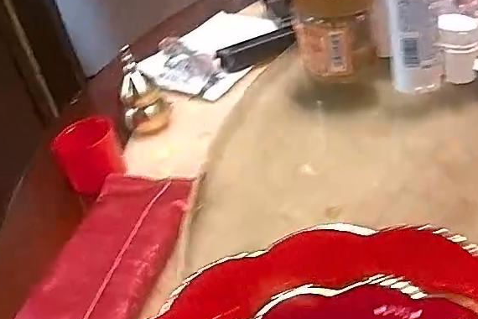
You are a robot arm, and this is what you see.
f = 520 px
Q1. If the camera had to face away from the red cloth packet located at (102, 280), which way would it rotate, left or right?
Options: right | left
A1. right

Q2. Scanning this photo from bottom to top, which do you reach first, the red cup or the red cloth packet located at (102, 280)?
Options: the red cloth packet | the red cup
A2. the red cloth packet

